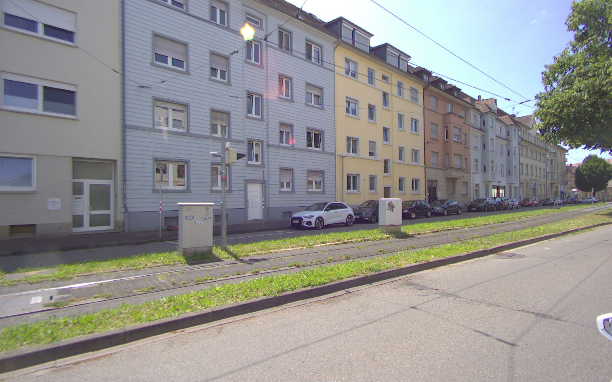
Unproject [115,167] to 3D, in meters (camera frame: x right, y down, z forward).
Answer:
(-8.84, -1.15, 14.37)

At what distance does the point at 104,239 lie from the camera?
1238cm

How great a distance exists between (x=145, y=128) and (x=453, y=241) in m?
14.3

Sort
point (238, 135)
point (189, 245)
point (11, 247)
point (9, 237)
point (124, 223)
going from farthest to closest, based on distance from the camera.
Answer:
point (238, 135)
point (124, 223)
point (9, 237)
point (11, 247)
point (189, 245)

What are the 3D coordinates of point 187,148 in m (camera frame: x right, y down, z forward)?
(-6.43, -2.27, 16.64)

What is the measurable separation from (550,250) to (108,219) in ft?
56.7

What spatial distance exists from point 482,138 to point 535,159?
113 feet

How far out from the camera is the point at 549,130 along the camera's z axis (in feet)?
87.1

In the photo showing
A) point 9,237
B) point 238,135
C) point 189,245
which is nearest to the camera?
point 189,245

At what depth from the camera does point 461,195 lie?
41.3 metres

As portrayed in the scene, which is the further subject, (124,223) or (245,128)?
(245,128)

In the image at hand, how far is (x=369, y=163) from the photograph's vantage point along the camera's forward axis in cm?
2763

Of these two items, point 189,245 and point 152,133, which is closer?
point 189,245

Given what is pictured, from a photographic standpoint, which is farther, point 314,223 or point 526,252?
point 314,223

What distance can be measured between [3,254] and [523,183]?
240 feet

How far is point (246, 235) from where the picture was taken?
532 inches

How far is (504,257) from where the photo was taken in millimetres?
7977

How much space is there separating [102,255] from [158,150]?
25.3 ft

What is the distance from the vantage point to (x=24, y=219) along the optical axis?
12.3 m

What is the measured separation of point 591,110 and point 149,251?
2831 centimetres

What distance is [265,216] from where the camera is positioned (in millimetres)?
20093

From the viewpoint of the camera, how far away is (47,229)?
12.7 m

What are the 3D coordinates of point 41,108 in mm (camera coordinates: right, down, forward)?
(-10890, -3335, 12796)
